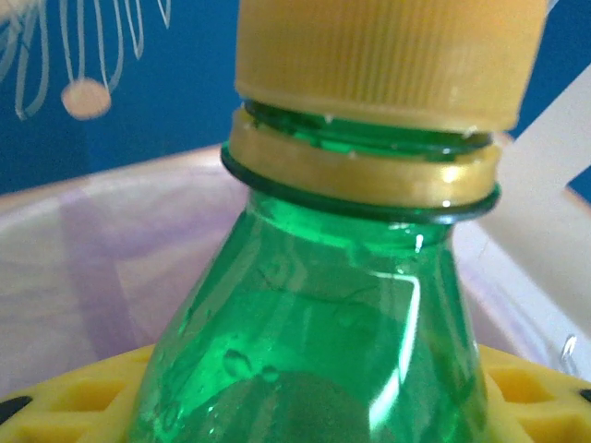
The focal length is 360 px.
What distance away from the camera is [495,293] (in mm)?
585

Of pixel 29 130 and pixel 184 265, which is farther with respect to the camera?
pixel 29 130

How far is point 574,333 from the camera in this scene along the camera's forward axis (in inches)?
22.85

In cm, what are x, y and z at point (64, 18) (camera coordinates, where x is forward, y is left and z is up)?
(24.1, 15.6, 13.6)

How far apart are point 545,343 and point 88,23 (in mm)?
689

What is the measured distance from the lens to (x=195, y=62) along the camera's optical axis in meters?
0.322

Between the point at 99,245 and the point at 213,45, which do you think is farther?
the point at 213,45

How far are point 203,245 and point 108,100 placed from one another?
0.182m

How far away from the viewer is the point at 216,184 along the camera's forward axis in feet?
0.572

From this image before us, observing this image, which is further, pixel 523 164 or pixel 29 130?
pixel 523 164

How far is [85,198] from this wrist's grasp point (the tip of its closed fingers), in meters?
0.112

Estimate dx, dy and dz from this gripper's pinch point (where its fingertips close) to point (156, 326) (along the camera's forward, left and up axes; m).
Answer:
(0.171, 0.104, -0.042)

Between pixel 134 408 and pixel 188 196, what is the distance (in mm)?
122

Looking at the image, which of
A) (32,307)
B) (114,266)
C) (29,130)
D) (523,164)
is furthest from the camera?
(523,164)

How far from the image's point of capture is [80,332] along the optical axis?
0.693 feet

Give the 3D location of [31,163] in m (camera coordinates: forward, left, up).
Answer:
(0.307, 0.226, 0.049)

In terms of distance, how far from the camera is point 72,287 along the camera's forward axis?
7.01 inches

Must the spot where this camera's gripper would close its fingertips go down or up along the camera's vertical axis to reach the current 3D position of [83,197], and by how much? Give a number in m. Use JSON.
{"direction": "up", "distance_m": 0.045}

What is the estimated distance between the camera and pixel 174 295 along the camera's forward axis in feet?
0.796

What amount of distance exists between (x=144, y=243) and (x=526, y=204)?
27.07 inches

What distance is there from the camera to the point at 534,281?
0.627 metres

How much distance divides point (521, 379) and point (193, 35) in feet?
1.063

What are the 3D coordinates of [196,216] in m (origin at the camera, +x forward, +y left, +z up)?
(0.187, 0.051, 0.002)

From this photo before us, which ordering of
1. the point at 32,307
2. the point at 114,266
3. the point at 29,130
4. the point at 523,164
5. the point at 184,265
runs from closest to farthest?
the point at 32,307 < the point at 114,266 < the point at 184,265 < the point at 29,130 < the point at 523,164

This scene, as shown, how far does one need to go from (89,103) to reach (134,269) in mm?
177

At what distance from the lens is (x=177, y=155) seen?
15.78 inches

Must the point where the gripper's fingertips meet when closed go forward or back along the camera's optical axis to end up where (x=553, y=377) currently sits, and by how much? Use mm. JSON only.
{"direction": "back", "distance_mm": 26}
